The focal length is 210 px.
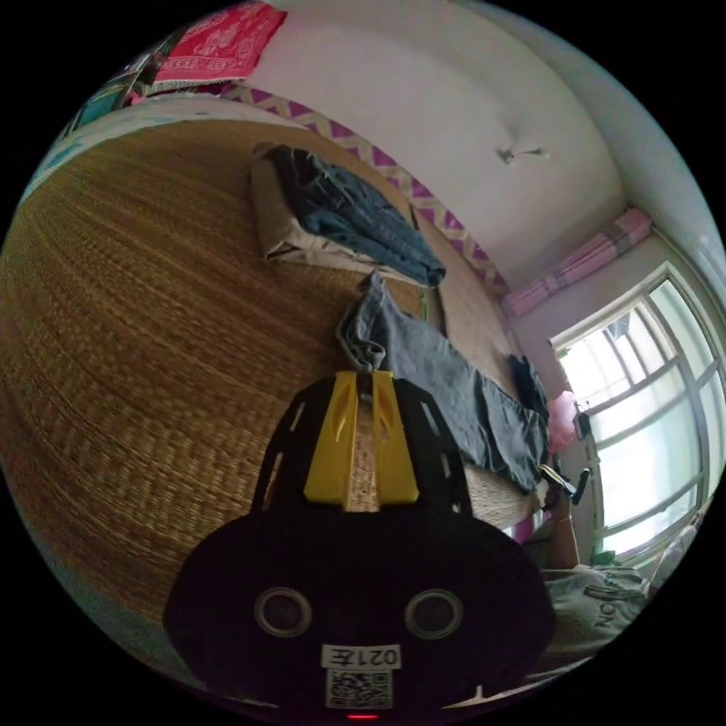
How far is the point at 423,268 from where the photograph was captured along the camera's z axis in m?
0.429

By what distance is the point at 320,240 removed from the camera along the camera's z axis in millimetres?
232

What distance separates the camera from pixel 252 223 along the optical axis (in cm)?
22.1

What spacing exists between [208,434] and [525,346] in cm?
234.2

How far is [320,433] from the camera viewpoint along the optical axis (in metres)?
0.080

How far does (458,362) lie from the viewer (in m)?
0.427

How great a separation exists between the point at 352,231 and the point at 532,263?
2.397 metres

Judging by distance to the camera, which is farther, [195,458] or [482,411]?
[482,411]

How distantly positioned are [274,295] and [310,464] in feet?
0.630

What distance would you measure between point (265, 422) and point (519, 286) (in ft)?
8.715

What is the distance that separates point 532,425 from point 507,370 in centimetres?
27.0

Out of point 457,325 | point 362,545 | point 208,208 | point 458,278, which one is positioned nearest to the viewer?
point 362,545

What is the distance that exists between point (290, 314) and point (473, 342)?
1.992 ft

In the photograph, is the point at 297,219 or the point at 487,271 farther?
the point at 487,271

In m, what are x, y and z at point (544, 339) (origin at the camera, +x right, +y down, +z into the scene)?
(1.690, -0.279, 1.620)

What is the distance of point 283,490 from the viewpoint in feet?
0.198

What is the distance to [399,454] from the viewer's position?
7.4 centimetres

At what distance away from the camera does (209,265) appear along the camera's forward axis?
16.6 centimetres

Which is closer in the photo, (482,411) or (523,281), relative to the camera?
(482,411)

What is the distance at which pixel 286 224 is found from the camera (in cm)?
19.4

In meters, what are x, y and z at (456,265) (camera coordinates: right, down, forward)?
(0.536, -0.626, 1.141)

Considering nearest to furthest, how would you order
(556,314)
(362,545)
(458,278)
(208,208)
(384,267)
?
(362,545) → (208,208) → (384,267) → (458,278) → (556,314)

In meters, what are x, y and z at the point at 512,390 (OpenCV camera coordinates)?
(0.603, 0.090, 0.769)
